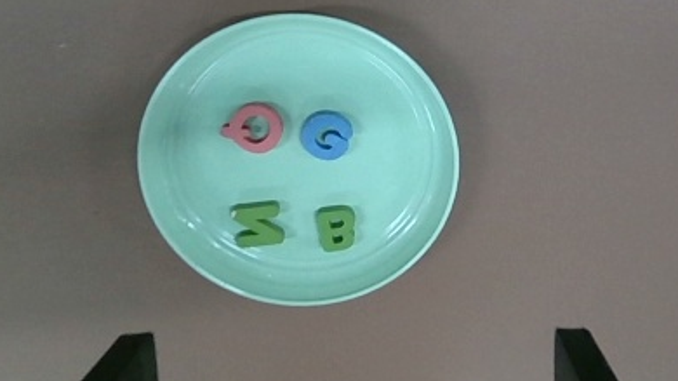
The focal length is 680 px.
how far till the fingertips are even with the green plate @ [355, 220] 28cm
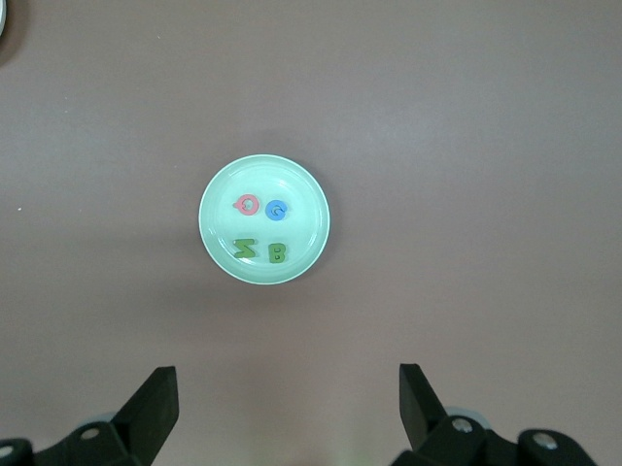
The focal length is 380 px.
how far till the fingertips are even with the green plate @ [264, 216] 43cm
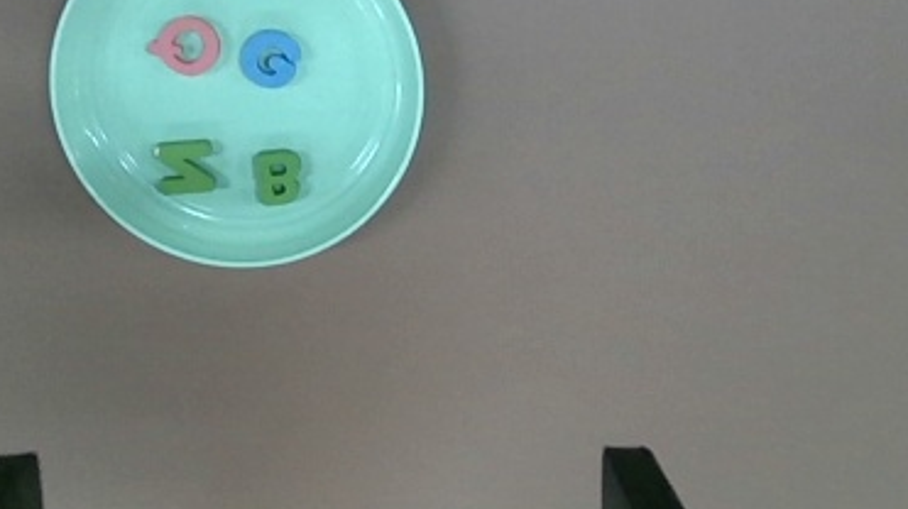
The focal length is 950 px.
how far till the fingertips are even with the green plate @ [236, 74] 37cm
